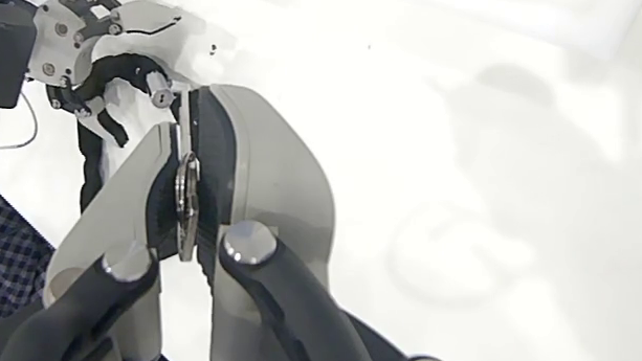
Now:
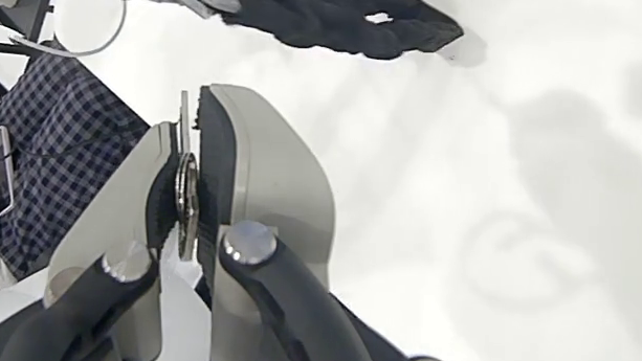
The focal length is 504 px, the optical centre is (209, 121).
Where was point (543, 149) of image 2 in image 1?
[360, 247]
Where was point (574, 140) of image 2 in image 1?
[385, 238]
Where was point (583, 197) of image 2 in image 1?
[401, 295]
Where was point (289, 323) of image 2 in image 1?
on the gripper
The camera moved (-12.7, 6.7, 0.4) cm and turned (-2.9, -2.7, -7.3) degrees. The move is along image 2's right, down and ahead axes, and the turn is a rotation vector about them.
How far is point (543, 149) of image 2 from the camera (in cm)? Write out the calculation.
Same point in image 1: (360, 247)
Lens distortion: too large to triangulate
Depth by eye ≈ 35.4 cm
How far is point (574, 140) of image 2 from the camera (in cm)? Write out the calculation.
Same point in image 1: (385, 238)
Lens distortion: too large to triangulate
Depth by eye ≈ 34.1 cm
